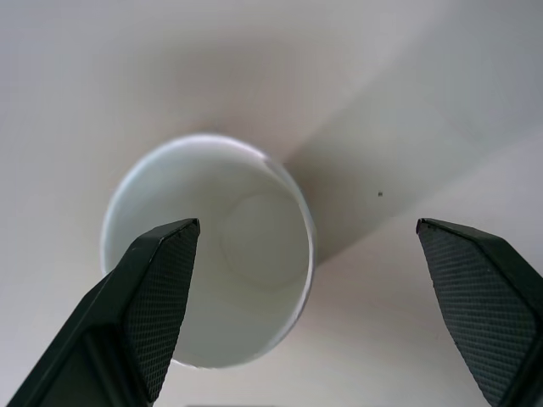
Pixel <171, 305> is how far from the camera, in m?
0.079 m.
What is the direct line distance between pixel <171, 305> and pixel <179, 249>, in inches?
0.6 in.
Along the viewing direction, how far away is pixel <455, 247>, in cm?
8.3 cm.
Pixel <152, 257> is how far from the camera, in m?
0.070 m.
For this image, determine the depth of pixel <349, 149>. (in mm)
187 mm.
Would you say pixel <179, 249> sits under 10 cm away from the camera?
Yes.
